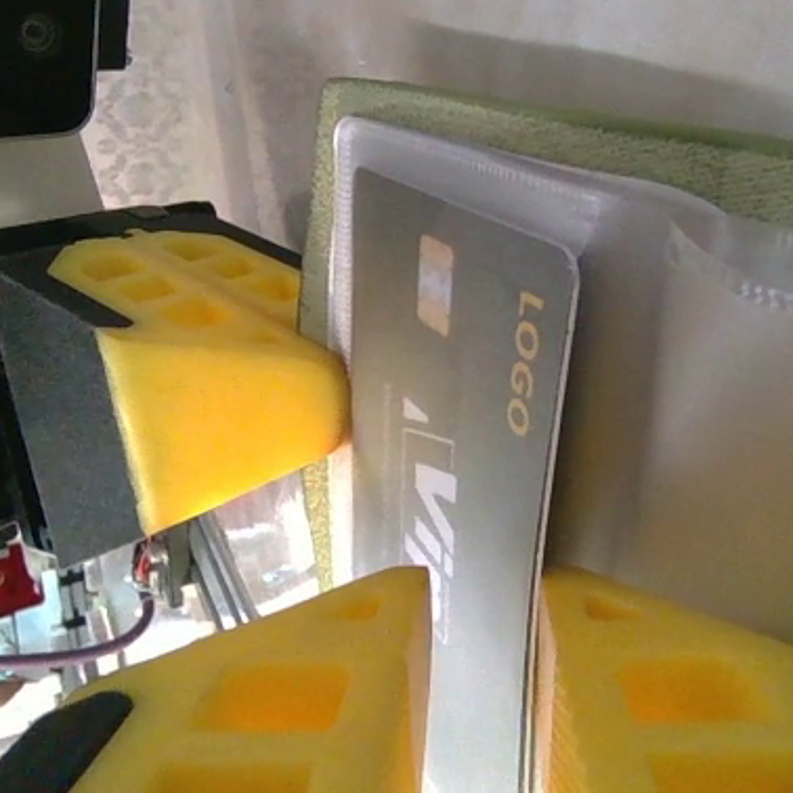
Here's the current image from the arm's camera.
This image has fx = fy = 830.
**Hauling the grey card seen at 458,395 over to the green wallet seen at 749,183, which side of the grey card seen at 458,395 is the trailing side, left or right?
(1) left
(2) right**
1

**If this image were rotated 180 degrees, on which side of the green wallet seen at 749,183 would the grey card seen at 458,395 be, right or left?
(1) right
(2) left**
1

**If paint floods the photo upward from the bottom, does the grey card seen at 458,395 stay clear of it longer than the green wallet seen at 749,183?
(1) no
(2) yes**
1

